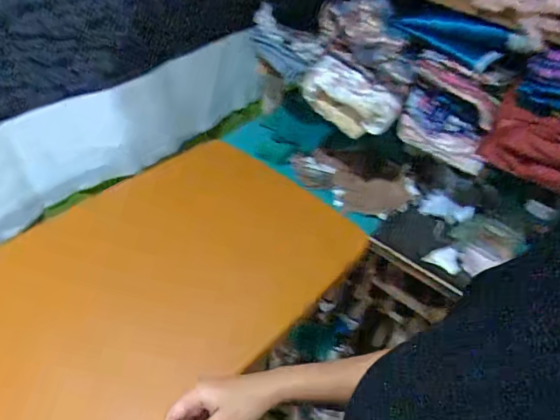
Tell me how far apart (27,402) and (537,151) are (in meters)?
0.938

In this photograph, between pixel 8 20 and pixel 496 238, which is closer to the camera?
pixel 8 20

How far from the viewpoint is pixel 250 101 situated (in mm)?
1269

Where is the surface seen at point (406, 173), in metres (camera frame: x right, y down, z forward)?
(0.330, -0.095, 1.108)

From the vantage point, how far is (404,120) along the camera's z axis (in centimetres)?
86.3

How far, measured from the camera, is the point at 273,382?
44.8 centimetres

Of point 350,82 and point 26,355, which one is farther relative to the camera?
point 350,82

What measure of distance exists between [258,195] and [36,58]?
51.9cm

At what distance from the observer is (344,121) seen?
929 mm

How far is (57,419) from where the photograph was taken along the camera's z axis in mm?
691

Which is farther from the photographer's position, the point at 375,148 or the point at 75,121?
the point at 375,148

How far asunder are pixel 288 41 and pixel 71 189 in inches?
24.25

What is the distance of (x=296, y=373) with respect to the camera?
45.4cm

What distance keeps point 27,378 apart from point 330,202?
0.709m

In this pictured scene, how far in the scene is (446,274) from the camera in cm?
93.3

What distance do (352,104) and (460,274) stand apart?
17.19 inches

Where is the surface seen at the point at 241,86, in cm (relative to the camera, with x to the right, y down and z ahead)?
(-11.0, -35.0, 121.1)

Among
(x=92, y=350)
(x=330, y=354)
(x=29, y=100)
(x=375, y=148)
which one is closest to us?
(x=92, y=350)

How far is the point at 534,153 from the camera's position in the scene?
74.9 cm

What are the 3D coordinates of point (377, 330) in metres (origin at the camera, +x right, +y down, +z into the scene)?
(0.338, 0.419, 1.482)

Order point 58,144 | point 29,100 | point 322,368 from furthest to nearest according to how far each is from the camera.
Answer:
point 58,144, point 29,100, point 322,368

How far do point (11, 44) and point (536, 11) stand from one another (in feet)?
2.871

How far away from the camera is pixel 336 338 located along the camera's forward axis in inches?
55.49
